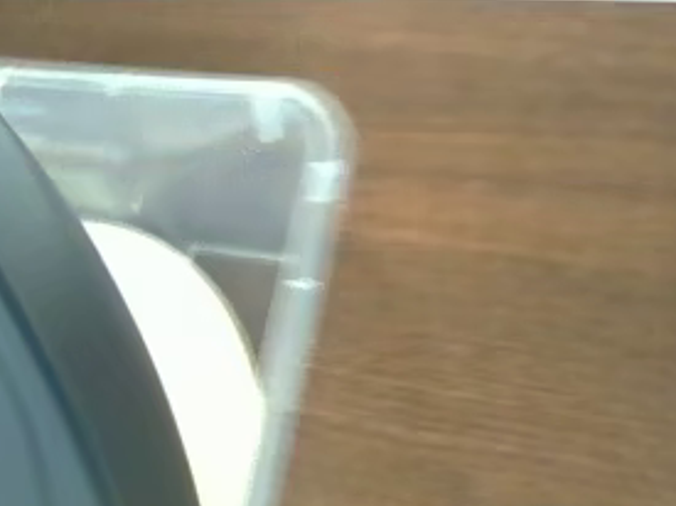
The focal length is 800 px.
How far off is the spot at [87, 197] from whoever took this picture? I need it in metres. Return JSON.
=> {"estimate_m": 0.363}
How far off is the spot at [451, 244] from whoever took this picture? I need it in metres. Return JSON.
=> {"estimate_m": 0.413}
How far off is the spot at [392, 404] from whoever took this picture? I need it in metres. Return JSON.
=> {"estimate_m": 0.383}
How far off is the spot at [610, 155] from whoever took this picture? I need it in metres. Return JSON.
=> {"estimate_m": 0.424}
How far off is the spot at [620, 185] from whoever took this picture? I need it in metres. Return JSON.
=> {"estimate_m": 0.417}
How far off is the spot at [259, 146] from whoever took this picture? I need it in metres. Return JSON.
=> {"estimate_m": 0.317}
